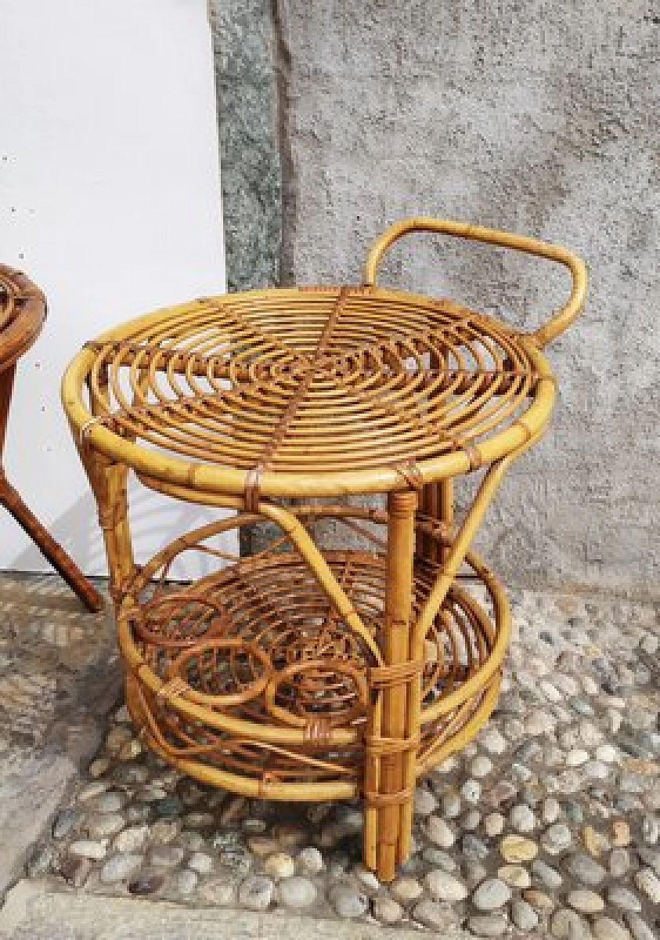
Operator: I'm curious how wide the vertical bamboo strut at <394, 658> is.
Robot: For the vertical bamboo strut at <394, 658>, the width is 0.03 metres.
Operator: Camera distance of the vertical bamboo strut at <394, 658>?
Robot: The estimated depth of the vertical bamboo strut at <394, 658> from the camera is 1.31 metres.
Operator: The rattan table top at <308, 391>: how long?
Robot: A ruler laid along the rattan table top at <308, 391> would read about 0.52 metres.
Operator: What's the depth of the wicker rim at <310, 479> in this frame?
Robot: Relative to the camera, the wicker rim at <310, 479> sits at a depth of 1.19 metres.
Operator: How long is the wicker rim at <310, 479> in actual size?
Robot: Along its longest axis, the wicker rim at <310, 479> measures 0.47 metres.
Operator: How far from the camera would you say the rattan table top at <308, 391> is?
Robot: From where the picture was taken, the rattan table top at <308, 391> is about 1.37 metres away.
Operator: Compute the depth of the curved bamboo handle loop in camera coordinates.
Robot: The curved bamboo handle loop appears at a camera distance of 1.53 metres.
